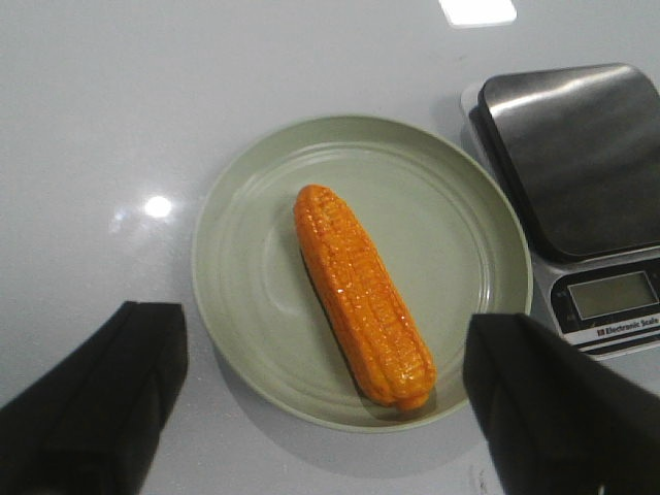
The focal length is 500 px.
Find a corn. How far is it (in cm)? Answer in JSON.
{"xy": [361, 294], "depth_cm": 26.8}
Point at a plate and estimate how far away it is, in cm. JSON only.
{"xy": [249, 310], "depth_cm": 28.9}
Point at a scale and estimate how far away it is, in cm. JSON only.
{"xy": [578, 166], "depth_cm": 32.9}
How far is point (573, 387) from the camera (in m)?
0.081
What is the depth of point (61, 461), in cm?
6.8
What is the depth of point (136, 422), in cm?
7.8
